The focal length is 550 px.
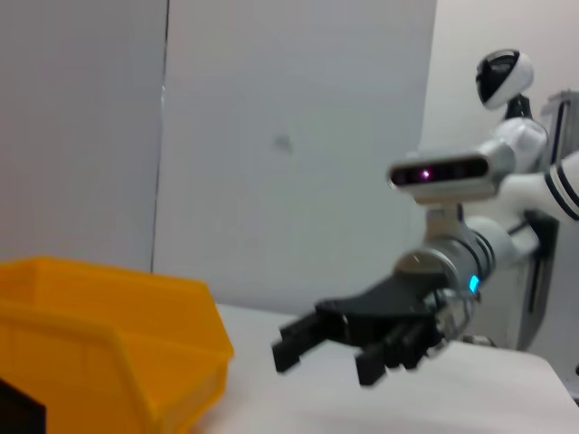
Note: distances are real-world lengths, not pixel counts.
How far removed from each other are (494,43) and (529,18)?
0.574 feet

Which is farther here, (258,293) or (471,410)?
(258,293)

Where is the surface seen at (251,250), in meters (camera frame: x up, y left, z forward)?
(-0.048, 0.052, 0.868)

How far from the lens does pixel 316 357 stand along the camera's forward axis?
26.25 inches

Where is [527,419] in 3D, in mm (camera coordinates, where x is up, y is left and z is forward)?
(-199, -242, 552)

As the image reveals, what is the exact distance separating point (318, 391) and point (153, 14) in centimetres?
57.2

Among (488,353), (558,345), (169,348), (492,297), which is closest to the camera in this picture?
(169,348)

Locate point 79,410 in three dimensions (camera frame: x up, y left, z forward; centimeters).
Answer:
(-13.5, 14.4, 39.2)

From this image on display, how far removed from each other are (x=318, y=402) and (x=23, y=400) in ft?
1.07

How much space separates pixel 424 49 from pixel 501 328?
169.2cm

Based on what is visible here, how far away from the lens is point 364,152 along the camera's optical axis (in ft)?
2.72

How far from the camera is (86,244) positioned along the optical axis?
0.70 meters

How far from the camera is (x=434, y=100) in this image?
2.40 metres

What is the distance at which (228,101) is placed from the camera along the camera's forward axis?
2.773ft

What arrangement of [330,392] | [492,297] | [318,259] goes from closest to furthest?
[330,392], [318,259], [492,297]

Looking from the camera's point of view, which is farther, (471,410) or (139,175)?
(139,175)

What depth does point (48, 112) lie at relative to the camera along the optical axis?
60.0 centimetres

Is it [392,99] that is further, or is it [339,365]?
[392,99]

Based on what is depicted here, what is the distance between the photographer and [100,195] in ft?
2.36

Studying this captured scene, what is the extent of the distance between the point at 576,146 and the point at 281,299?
55.14 inches

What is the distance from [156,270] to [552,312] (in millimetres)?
1467

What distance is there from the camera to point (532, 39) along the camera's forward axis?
2.34m

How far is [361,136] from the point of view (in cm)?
82.7
